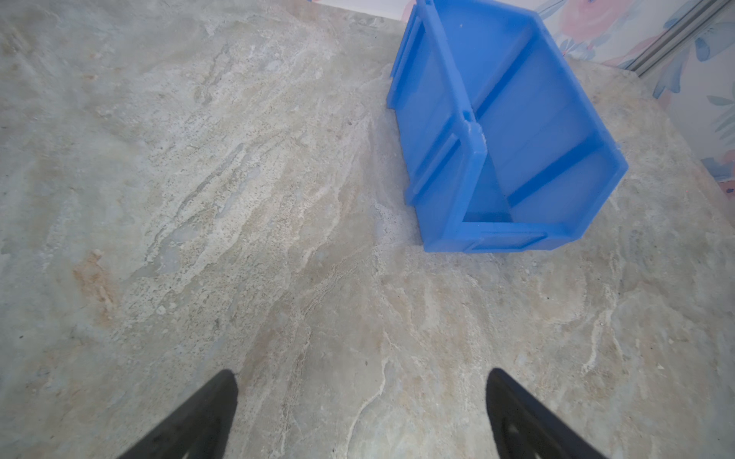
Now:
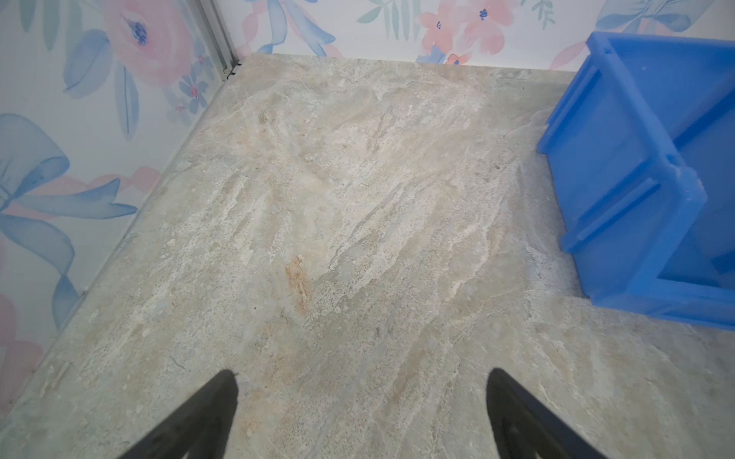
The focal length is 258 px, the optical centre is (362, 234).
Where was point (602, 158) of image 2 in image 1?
[427, 114]
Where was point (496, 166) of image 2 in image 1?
[348, 122]
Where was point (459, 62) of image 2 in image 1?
[312, 0]
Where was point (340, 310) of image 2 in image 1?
[165, 310]
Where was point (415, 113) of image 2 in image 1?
[259, 56]
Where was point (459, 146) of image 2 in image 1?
[311, 99]
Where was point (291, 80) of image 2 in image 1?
out of view
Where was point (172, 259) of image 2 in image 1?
out of view
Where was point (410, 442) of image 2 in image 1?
[259, 429]
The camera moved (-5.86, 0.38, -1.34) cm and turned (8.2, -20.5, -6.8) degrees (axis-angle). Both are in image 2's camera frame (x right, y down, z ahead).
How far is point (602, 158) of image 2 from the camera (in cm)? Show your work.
Same point in image 1: (427, 114)
Lens distortion: small, but non-square pixels can throw off triangulation
Depth ~ 22.7 cm
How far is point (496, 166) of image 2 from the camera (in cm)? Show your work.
Same point in image 1: (348, 122)
Lens distortion: small, but non-square pixels can throw off triangulation
Depth ~ 31.7 cm
